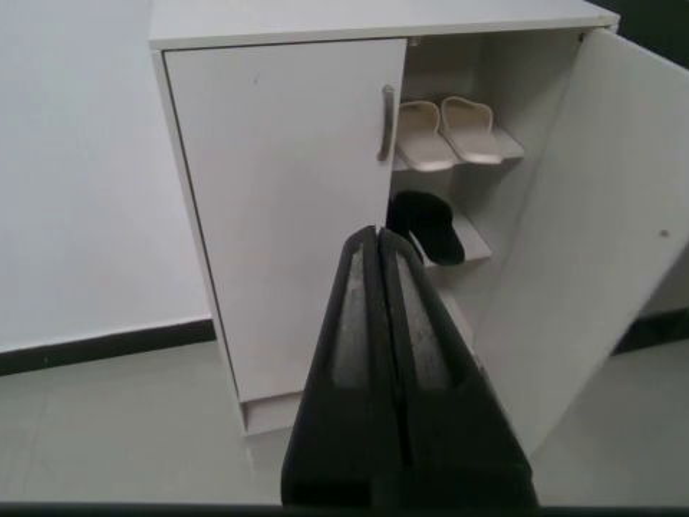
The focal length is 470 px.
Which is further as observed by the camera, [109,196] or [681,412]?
[681,412]

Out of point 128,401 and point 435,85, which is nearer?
point 435,85

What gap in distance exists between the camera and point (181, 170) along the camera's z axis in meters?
0.504

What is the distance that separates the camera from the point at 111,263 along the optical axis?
3.050ft

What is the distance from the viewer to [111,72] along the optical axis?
698 millimetres

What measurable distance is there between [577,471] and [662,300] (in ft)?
1.428

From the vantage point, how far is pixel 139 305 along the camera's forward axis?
102.2 centimetres

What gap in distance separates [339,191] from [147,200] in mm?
440

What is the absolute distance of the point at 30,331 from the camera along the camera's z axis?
993 mm

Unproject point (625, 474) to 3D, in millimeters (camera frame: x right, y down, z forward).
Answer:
(590, 455, 986)

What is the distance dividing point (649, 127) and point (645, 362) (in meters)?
0.855

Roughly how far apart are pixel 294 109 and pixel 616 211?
42.7cm

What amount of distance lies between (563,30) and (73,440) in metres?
1.125

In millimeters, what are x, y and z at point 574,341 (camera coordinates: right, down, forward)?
(352, 126, 722)

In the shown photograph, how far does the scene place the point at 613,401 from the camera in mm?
1094

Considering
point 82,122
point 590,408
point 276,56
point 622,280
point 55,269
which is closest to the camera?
point 276,56

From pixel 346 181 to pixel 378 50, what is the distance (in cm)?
15.8

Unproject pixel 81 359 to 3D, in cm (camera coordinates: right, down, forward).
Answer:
(-61.0, 23.4, 107.4)

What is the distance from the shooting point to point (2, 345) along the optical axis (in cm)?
99.5

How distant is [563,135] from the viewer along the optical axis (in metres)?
0.646

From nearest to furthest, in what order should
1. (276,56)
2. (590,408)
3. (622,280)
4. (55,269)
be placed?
(276,56) → (622,280) → (55,269) → (590,408)

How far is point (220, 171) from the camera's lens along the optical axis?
1.721 ft

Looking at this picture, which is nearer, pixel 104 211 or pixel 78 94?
pixel 78 94
